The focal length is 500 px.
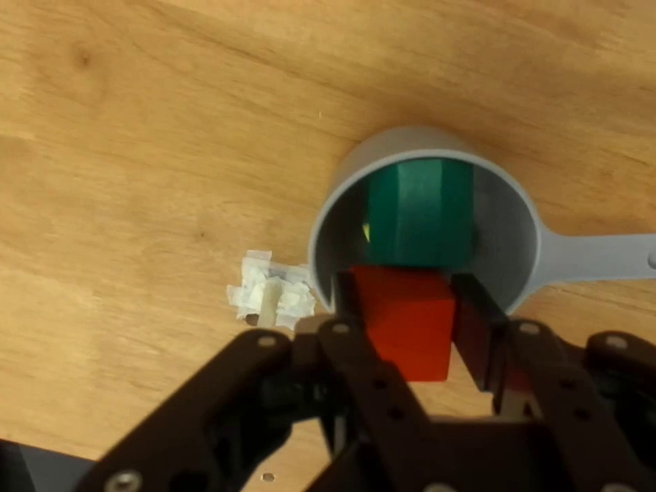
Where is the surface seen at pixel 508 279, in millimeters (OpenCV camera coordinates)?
(68, 13, 191)

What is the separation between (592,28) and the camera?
205mm

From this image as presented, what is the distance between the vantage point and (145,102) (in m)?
0.224

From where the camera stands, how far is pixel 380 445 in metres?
0.079

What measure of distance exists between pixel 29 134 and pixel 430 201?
19.0 centimetres

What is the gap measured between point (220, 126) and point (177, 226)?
0.058m

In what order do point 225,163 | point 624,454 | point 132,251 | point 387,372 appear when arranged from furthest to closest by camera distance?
point 132,251, point 225,163, point 387,372, point 624,454

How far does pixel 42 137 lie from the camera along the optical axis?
0.764 feet

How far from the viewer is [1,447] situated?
1393 mm

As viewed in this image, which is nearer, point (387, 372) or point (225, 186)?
point (387, 372)

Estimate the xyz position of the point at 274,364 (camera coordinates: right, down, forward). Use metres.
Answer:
(-0.012, 0.026, 0.111)

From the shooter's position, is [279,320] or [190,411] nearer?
[190,411]

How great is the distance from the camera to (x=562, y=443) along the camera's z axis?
0.265 ft

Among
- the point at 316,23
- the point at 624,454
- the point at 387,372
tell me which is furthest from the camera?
the point at 316,23

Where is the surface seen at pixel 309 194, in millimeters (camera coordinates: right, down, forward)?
(-9, -25, 243)

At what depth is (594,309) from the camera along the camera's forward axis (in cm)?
26.8

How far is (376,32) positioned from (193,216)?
0.122m

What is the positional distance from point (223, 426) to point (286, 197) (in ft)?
0.529

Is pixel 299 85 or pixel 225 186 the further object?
pixel 225 186

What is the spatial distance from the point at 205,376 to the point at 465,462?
54 millimetres

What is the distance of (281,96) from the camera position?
22.1cm

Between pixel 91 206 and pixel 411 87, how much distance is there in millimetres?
165

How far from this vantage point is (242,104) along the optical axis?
8.79 inches
